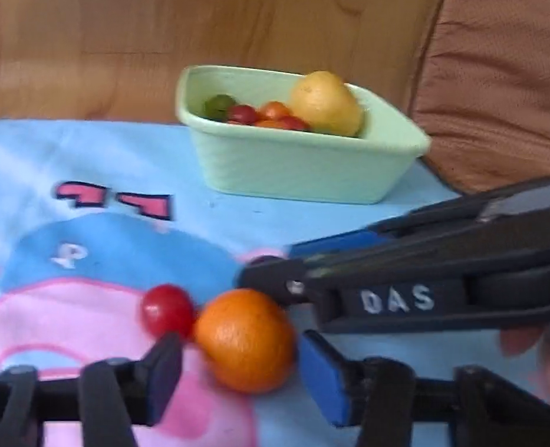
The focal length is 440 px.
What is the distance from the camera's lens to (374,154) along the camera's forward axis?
27.1cm

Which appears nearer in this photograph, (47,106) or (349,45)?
(47,106)

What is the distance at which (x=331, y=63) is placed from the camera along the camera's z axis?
0.423 metres

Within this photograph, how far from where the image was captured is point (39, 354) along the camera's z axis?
0.524 feet

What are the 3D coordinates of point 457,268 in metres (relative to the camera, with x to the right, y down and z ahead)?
(0.046, 0.011, 0.103)

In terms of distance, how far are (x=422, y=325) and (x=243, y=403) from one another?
0.276 feet

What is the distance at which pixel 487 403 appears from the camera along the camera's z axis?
80mm

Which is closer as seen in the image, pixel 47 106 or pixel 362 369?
pixel 362 369

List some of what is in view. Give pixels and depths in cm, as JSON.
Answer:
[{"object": "red cherry tomato", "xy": [168, 311], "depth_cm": 17.2}, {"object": "brown cushion", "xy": [506, 69], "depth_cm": 42.6}, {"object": "orange", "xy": [244, 341], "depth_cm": 14.2}]

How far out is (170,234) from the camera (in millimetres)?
240

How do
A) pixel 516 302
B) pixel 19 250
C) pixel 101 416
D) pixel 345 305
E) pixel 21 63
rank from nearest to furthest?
pixel 101 416 < pixel 516 302 < pixel 345 305 < pixel 19 250 < pixel 21 63

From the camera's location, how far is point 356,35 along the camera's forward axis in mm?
407

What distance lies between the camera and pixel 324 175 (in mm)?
280

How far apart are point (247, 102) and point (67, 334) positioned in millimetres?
282

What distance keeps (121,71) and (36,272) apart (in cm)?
25.3

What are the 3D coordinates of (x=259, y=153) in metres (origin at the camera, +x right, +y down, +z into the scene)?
(-0.009, -0.042, 0.262)

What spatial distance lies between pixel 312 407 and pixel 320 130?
24.8 cm

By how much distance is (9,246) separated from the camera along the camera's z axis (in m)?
0.207
